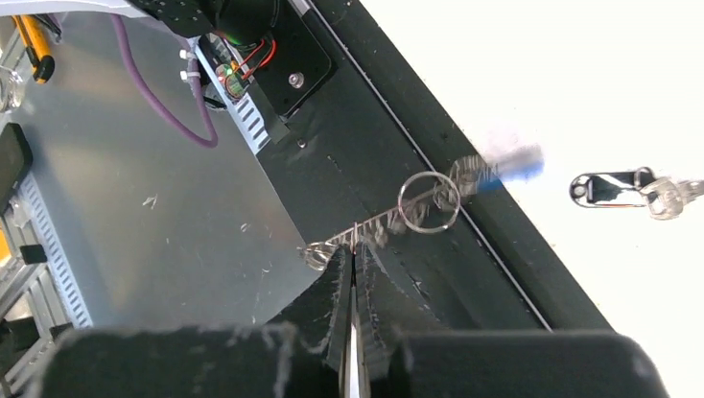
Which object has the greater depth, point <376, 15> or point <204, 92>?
point <204, 92>
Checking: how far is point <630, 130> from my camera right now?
0.254 meters
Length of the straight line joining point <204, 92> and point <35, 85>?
0.333 meters
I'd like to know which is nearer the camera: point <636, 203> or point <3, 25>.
point <636, 203>
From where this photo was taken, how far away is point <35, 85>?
0.580 meters
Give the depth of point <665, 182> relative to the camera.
0.246 meters
